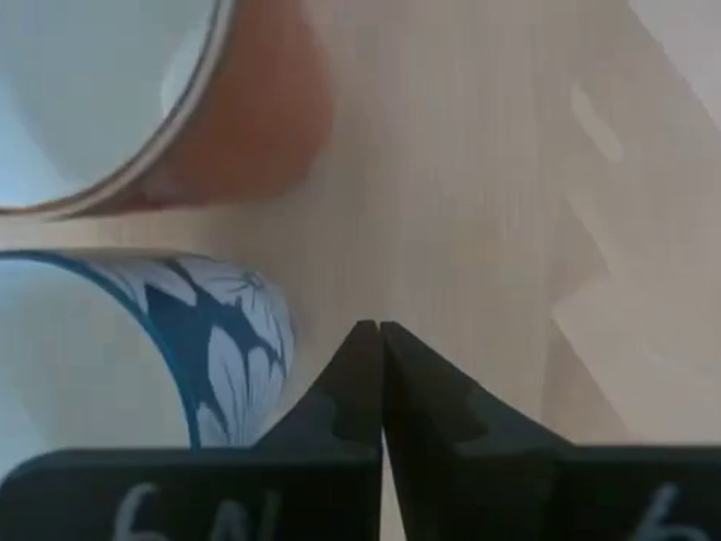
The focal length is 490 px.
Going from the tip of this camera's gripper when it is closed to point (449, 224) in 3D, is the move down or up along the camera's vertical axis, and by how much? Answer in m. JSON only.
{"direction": "up", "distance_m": 0.036}

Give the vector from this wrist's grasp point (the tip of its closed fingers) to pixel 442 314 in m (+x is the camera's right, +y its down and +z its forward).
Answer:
(0.027, -0.001, 0.081)

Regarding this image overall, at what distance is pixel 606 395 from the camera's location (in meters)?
0.319

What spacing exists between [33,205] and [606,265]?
311 mm

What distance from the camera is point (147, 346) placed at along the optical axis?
11.0cm

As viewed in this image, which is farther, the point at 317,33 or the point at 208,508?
the point at 317,33

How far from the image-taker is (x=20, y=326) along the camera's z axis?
11.2cm

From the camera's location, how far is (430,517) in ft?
0.220

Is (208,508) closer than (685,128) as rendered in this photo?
Yes

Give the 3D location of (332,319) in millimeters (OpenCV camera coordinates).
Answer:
(-12, 20, 198)

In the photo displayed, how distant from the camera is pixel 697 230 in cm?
30.2

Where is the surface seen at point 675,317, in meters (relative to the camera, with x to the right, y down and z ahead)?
(0.193, 0.029, 0.308)

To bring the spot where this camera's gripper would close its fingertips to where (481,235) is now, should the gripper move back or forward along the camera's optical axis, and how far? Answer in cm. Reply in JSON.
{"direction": "forward", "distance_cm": 7.7}

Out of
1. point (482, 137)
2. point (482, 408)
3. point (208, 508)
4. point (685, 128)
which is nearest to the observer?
point (208, 508)

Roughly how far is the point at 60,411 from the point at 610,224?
12.11 inches

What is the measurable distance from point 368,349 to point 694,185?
29.5cm

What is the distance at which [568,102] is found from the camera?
31.0cm

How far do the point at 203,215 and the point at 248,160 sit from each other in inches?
1.24

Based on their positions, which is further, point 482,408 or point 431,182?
point 431,182

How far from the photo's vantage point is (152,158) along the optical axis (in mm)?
88

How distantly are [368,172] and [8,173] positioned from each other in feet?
0.412

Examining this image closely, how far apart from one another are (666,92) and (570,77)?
0.179 feet

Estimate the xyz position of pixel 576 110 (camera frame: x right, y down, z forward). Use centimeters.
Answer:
(13.3, -9.9, 30.9)

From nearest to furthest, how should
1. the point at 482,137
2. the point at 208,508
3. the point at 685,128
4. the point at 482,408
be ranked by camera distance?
the point at 208,508 < the point at 482,408 < the point at 482,137 < the point at 685,128

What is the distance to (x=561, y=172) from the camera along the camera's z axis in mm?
313

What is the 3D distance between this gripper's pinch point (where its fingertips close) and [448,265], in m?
0.087

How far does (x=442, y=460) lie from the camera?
62 millimetres
